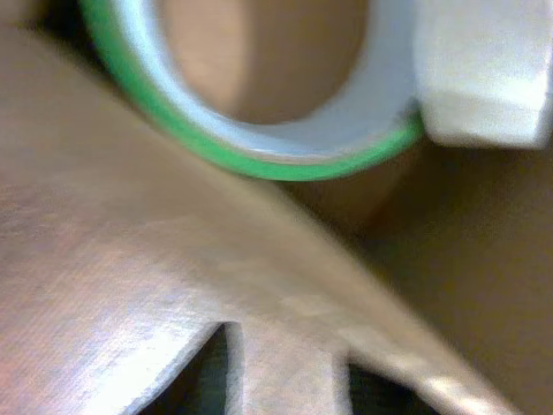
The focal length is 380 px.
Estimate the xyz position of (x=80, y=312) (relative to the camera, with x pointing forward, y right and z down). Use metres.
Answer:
(0.155, -0.080, 0.043)

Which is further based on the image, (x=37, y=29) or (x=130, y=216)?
(x=130, y=216)

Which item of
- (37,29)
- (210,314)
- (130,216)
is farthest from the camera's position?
(210,314)

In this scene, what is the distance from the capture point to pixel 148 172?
14.1 cm

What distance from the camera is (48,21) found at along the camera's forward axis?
12.0cm

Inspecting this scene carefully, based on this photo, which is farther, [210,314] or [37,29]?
[210,314]

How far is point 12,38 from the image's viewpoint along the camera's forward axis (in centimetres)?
11.9

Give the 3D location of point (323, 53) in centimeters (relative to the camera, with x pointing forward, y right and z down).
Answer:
(13.8, 1.8, -5.7)

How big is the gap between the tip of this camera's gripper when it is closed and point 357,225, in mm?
85

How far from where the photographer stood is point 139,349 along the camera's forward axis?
0.166m

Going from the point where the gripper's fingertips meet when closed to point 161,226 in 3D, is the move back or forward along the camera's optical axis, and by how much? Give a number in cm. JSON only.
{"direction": "forward", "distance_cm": 5.3}

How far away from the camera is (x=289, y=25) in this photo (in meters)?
0.133

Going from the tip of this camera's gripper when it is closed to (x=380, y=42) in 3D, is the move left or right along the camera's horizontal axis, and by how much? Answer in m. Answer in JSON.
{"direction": "right", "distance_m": 0.034}

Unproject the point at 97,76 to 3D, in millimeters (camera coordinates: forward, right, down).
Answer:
(127, -59, -43)

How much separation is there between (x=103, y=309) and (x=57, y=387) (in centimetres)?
4.5

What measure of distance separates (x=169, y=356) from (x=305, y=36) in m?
0.146

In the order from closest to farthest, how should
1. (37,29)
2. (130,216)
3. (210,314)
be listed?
(37,29) → (130,216) → (210,314)

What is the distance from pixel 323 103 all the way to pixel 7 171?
0.114 m

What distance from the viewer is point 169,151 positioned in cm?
13.9

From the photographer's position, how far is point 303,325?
0.177m

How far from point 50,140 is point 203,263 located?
7.1cm

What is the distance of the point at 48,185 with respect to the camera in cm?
13.6

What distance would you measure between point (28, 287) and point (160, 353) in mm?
60

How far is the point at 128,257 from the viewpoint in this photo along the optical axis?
151 mm

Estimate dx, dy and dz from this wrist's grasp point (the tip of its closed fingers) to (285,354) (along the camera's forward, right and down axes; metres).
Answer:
(0.086, 0.000, 0.038)

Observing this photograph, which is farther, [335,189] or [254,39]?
[335,189]

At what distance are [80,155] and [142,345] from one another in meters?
0.085
